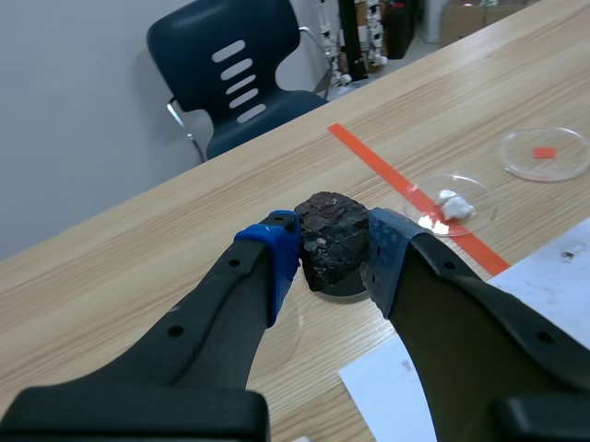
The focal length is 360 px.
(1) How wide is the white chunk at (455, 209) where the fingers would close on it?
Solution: 3.1 centimeters
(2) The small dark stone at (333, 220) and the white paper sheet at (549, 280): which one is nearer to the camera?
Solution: The small dark stone
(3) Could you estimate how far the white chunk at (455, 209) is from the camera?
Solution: 36.4 centimeters
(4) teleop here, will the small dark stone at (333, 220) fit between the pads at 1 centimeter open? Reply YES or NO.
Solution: NO
